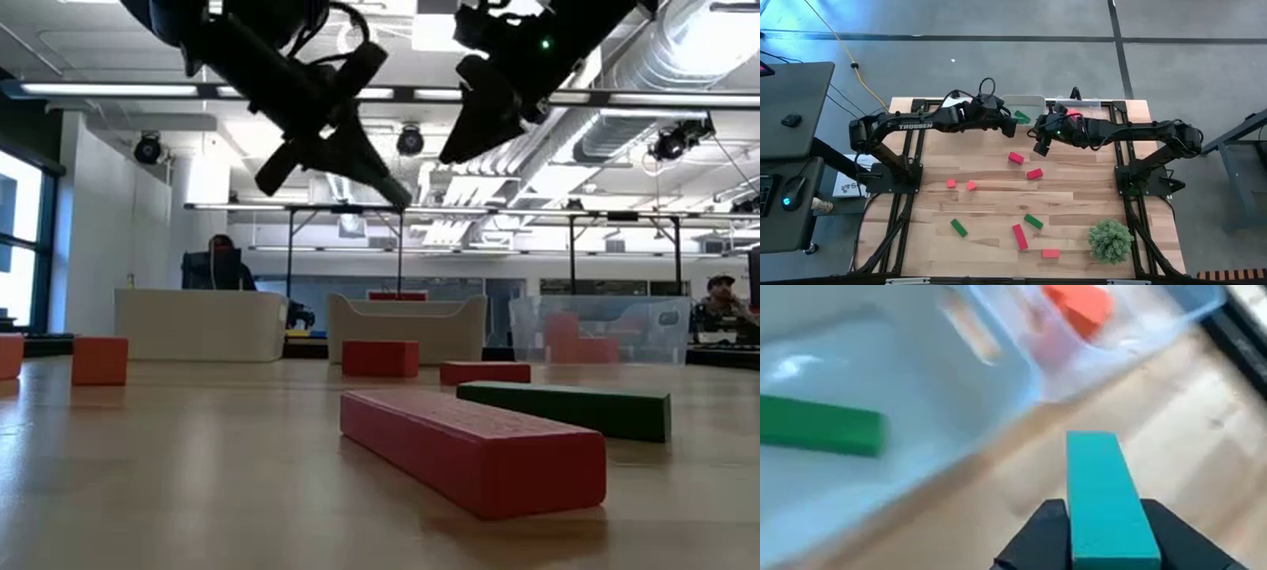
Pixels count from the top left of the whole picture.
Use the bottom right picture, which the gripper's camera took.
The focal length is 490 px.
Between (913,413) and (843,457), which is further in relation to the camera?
(913,413)

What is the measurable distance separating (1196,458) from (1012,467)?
18.1cm

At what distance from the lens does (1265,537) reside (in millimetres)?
411

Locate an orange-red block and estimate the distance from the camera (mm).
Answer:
(1078,297), 401 mm

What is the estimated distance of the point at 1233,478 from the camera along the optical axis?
1.413ft

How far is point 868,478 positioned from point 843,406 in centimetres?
4.4

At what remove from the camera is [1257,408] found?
499mm

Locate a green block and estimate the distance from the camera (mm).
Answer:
(1110, 551), 76 mm

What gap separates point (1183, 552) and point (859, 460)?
252 millimetres

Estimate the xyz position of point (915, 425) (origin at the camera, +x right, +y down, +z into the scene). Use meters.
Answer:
(-0.062, -0.001, 0.325)

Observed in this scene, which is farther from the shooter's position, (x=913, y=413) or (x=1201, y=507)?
(x=1201, y=507)

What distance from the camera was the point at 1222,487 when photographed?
42.0 centimetres

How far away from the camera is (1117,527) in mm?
85

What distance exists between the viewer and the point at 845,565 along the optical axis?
271 millimetres

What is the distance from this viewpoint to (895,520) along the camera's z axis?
0.294 metres

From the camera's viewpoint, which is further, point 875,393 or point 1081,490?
point 875,393

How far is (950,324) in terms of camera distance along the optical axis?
12.65 inches

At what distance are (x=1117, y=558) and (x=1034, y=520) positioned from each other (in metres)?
0.023

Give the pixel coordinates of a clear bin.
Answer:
(796, 359)

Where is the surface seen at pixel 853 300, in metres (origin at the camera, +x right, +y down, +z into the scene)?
(-0.102, -0.082, 0.330)
